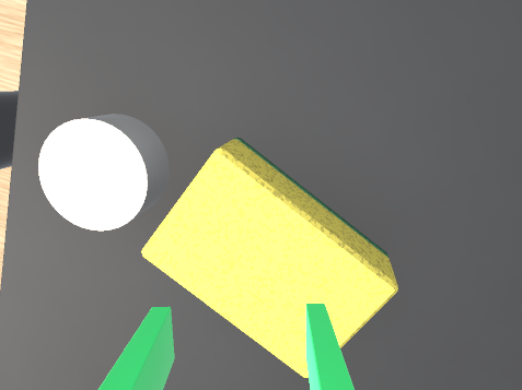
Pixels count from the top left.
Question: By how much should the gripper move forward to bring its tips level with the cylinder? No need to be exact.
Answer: About 100 mm, forward only.

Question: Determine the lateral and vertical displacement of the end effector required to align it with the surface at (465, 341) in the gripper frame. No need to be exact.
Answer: 118 mm to the right and 73 mm down, roughly.

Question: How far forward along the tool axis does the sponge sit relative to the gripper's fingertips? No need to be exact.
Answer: It's 78 mm.

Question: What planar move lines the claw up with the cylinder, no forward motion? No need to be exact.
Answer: 75 mm to the left and 27 mm up.

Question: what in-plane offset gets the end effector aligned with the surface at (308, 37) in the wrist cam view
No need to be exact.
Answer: 27 mm to the right and 92 mm up, then it's aligned.

